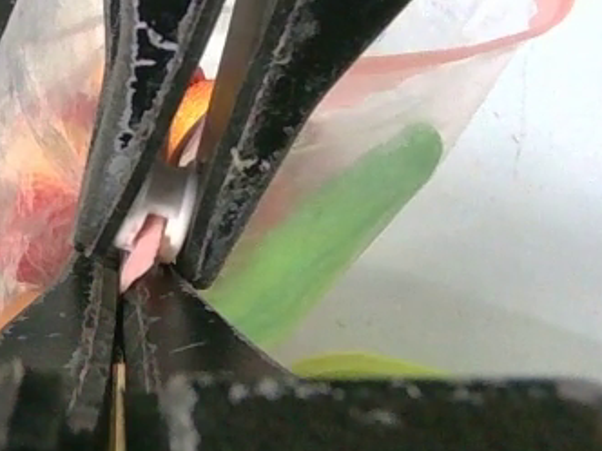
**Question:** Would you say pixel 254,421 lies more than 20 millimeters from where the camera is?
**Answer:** yes

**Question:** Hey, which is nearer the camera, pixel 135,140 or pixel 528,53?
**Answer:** Pixel 135,140, I think.

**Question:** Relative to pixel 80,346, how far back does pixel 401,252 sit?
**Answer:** Roughly 412 millimeters farther from the camera.

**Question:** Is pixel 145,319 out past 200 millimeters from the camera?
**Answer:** no

